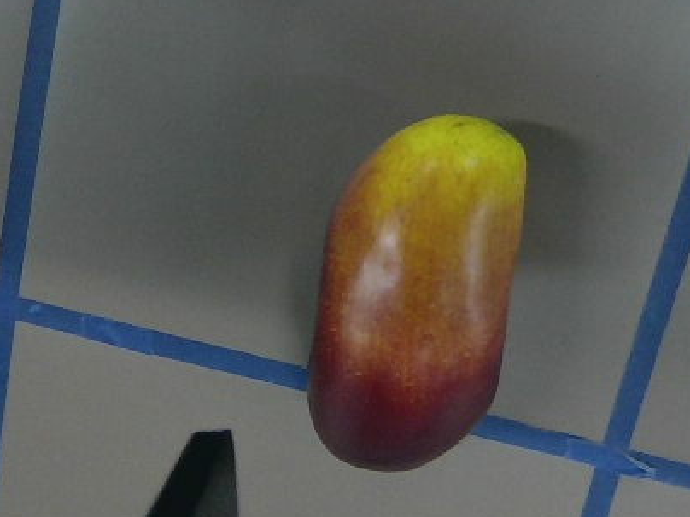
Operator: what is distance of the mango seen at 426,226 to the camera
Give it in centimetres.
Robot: Approximately 22.9 centimetres.
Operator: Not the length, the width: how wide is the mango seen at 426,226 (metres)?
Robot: Approximately 0.059 metres.
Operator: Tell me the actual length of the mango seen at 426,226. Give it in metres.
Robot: Approximately 0.113 metres.
